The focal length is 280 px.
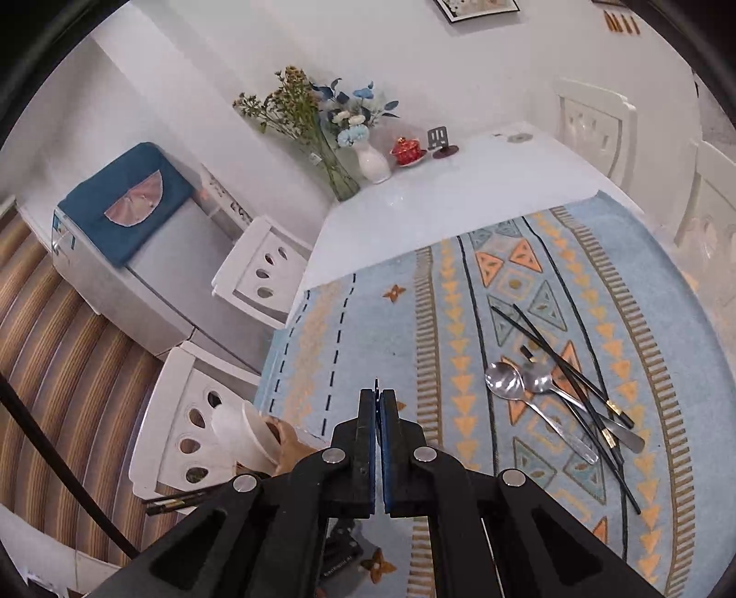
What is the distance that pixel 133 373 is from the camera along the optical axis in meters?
1.141

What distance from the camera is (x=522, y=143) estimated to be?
2.006 feet

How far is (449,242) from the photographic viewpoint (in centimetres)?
49.7

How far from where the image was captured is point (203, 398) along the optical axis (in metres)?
0.537

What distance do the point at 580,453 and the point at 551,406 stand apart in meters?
0.063

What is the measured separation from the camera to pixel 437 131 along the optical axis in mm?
741

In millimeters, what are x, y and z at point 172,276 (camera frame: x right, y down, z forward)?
(-784, -197, 918)

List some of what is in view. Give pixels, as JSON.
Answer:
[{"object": "thin metal utensil", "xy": [376, 385]}]

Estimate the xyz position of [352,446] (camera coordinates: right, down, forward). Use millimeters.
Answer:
(-6, 39, 87)

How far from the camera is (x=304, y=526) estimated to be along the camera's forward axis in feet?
0.171

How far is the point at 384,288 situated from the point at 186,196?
109.7 centimetres

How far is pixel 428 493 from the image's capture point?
6.7cm

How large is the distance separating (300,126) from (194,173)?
0.587 meters

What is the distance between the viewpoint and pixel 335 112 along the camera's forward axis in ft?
2.456

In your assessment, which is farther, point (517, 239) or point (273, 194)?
point (273, 194)

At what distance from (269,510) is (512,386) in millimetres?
289
